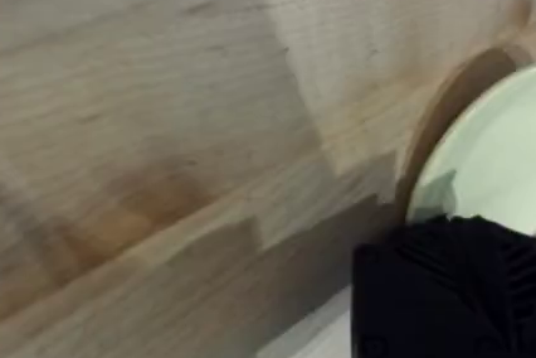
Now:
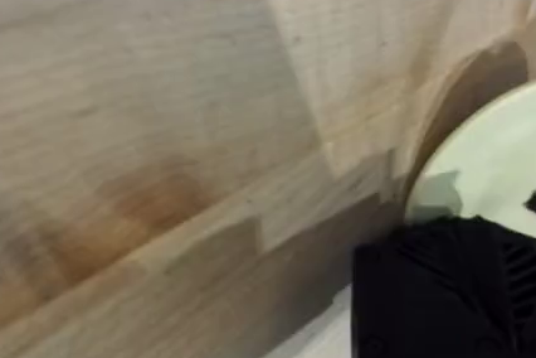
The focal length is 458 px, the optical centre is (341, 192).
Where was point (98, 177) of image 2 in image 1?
[105, 175]
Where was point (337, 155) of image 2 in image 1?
[334, 156]
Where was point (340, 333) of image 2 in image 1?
[342, 331]
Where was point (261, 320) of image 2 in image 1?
[265, 313]
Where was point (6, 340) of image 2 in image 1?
[28, 319]
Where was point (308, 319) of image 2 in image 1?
[314, 315]
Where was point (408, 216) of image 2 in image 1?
[409, 216]
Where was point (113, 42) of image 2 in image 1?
[115, 57]
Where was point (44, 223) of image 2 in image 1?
[58, 215]
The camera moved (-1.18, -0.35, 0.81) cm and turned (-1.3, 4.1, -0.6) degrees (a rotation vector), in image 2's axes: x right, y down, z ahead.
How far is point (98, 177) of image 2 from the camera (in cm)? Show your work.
In image 1: (105, 175)
Lens distortion: small
Corrected for the turn = (105, 175) rotated by (1.3, -4.1, 0.6) degrees = (62, 161)
Disparity in x = 62 − 98 = -36 px
Pixels from centre = 62 − 341 = -279 px
Depth = (focal length × move right − pixels from centre × move ahead) / disparity = (458 × (-1.18) − (-279) × 0.81) / (-36) = (-540.44 − (-225.99)) / (-36) = -314.45 / (-36) = 8.7 cm
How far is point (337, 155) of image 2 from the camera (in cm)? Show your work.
In image 1: (334, 156)
Lens distortion: small
Corrected for the turn = (334, 156) rotated by (1.3, -4.1, 0.6) degrees = (302, 145)
Disparity in x = 302 − 337 = -35 px
Pixels from centre = 302 − 341 = -39 px
Depth = (focal length × move right − pixels from centre × move ahead) / disparity = (458 × (-1.18) − (-39) × 0.81) / (-35) = (-540.44 − (-31.59)) / (-35) = -508.85 / (-35) = 14.5 cm
